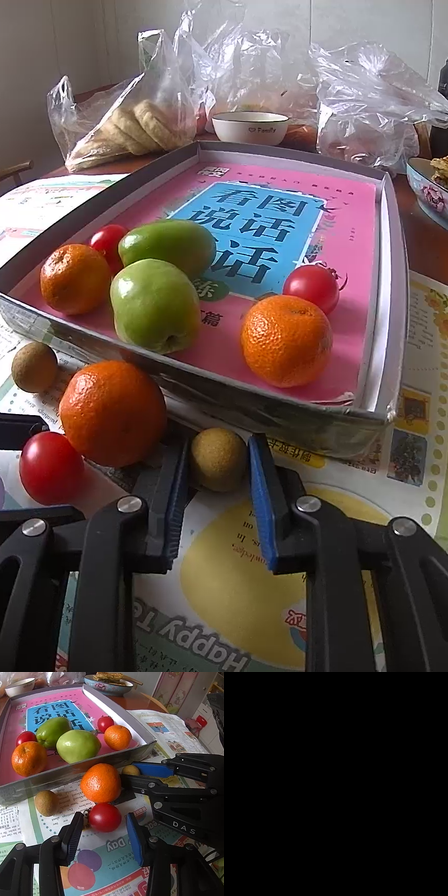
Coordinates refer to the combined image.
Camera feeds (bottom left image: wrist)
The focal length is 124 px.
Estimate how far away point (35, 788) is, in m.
0.115
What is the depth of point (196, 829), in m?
0.067
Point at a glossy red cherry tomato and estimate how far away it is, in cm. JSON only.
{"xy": [105, 817], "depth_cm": 10.8}
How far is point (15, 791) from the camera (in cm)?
10.1
